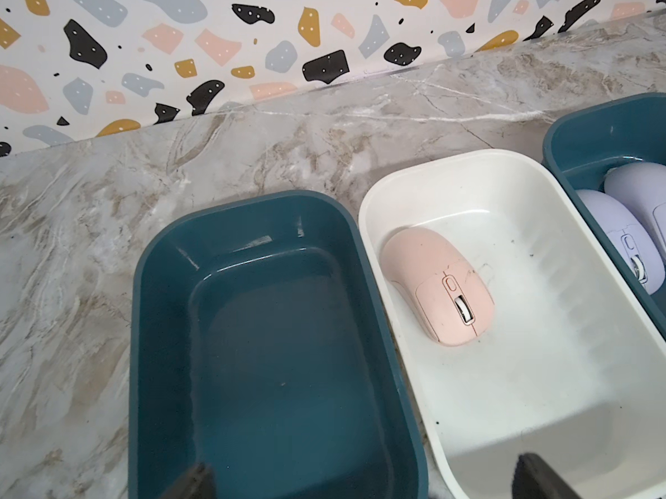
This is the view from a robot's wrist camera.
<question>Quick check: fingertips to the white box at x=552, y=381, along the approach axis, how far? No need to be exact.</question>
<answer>158 mm or so.</answer>
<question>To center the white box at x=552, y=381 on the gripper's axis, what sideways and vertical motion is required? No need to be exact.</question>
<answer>It's 151 mm right and 117 mm down in the gripper's frame.</answer>
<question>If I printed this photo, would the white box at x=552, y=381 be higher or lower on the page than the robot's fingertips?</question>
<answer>In the photo, the white box at x=552, y=381 appears higher than the robot's fingertips.</answer>
